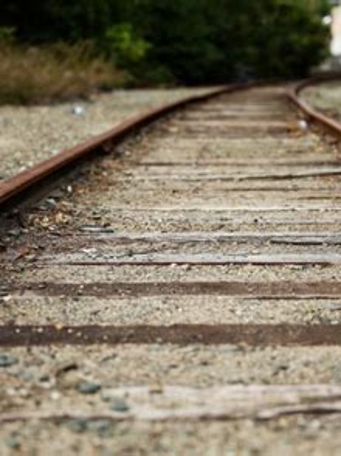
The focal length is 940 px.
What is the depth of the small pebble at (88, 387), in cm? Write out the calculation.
Edge pixels: (76, 387), (101, 387)
True size: about 6.5 cm
Size in pixels = 101 - 76 = 25 px
Depth = focal length * true size / size in pixels = 940 * 6.5 / 25 = 244.4 cm
